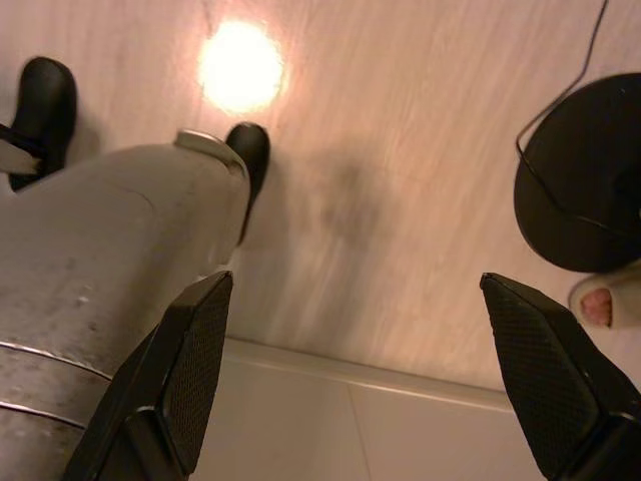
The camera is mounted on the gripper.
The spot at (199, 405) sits 8.6cm from the camera.
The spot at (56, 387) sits 8.6cm from the camera.
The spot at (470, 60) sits 57.5cm from the camera.
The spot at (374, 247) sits 64.4cm from the camera.
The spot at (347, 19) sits 54.9cm from the camera.
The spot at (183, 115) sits 56.4cm from the camera.
